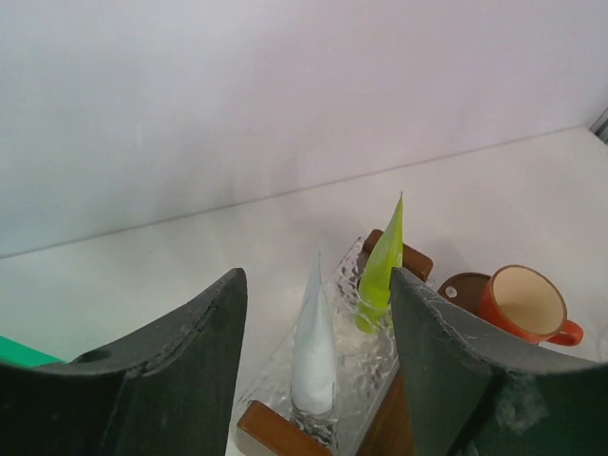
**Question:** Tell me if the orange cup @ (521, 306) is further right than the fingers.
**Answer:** yes

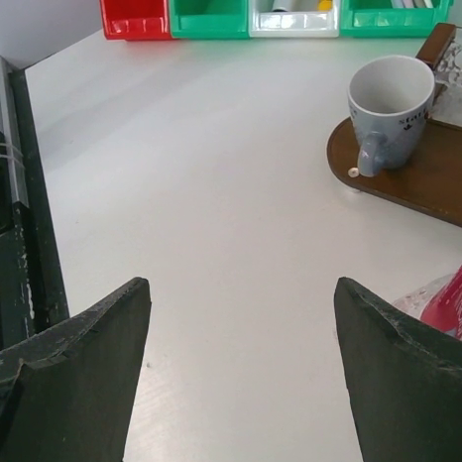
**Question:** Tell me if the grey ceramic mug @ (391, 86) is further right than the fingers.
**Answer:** yes

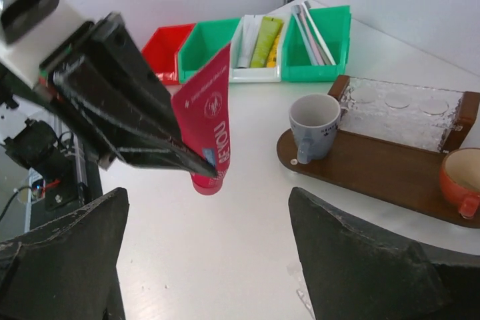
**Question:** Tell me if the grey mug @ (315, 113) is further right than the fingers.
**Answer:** yes

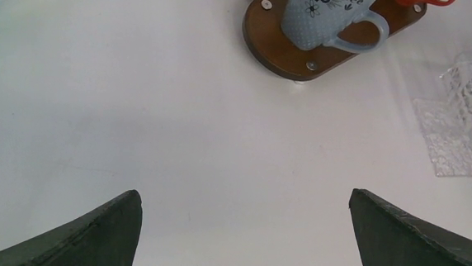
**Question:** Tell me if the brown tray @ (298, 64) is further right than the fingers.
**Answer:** yes

